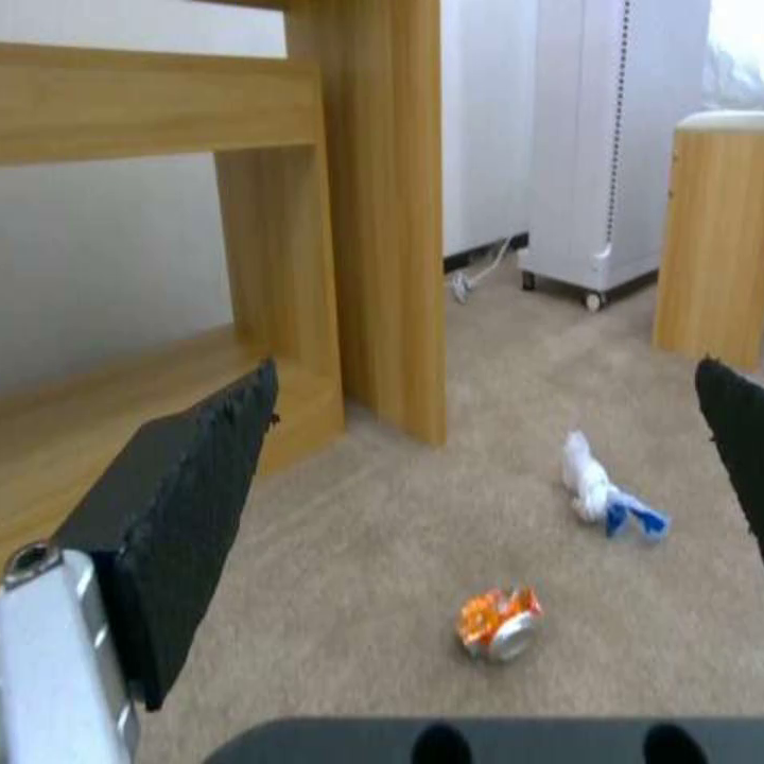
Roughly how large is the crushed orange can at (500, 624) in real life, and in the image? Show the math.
Actual size ≈ 8.9 cm
Opposite edges: (456, 626), (536, 623)
Size in pixels = √((536 - 456)² + (626 - 623)²) = 80 px
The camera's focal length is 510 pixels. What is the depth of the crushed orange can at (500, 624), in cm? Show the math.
Distance = focal length · actual size / size in pixels = 510 · 8.9 / 80 = 56.7 cm
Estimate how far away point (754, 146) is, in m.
1.075
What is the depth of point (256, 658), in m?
0.572
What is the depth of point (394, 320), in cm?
91.9
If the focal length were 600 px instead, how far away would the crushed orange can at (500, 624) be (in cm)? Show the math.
Distance = focal length · actual size / size in pixels = 600 · 8.9 / 80 = 66.8 cm
